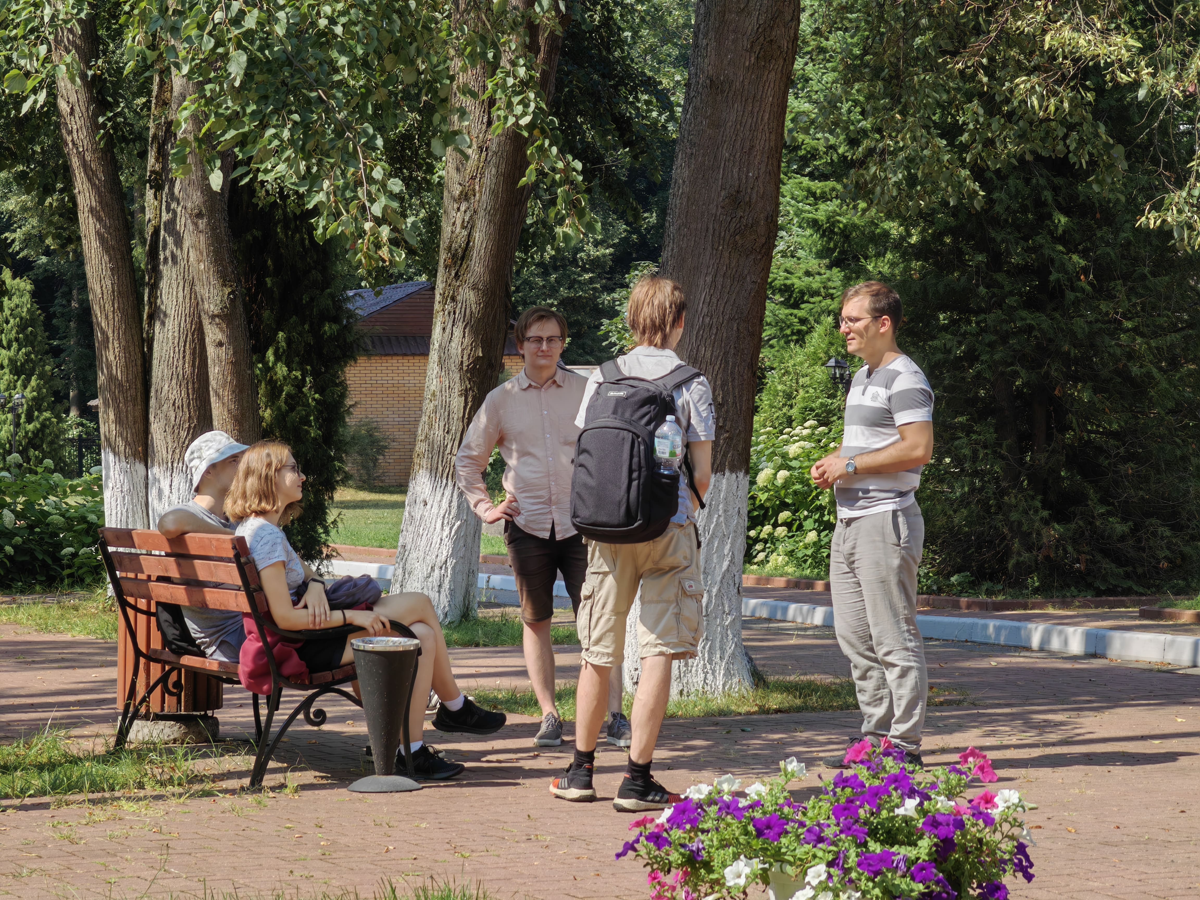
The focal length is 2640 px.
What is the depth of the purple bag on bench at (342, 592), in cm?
1125.8
